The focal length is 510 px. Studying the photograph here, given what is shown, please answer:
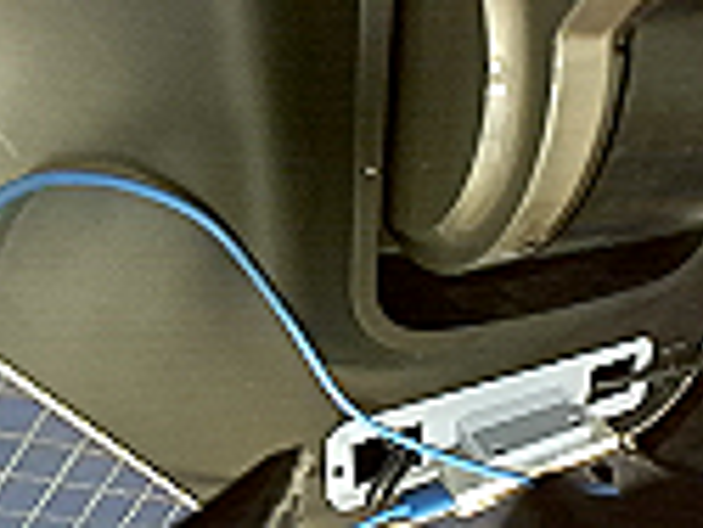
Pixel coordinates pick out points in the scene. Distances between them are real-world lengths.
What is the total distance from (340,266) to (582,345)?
16.5 cm

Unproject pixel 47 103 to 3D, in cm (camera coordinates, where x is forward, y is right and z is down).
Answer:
(15.8, -9.2, -4.9)

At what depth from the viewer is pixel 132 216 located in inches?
6.95

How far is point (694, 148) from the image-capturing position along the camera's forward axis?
0.14m

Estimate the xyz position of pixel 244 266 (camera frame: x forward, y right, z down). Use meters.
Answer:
(0.194, -0.041, 0.001)

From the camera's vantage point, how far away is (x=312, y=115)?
0.591 ft

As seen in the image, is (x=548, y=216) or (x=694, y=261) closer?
(x=548, y=216)

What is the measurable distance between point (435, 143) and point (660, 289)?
182 mm

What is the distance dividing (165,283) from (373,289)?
0.08m

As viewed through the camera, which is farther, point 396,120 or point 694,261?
point 694,261

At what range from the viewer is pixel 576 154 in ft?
0.40

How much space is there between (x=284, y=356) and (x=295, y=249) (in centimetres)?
5.0

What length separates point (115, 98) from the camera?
0.16 m

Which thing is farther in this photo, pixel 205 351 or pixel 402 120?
pixel 205 351

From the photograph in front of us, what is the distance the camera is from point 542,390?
0.28 m

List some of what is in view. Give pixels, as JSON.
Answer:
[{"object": "blue cable", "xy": [239, 255]}]

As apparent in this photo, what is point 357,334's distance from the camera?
223mm

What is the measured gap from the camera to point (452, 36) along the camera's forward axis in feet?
0.44
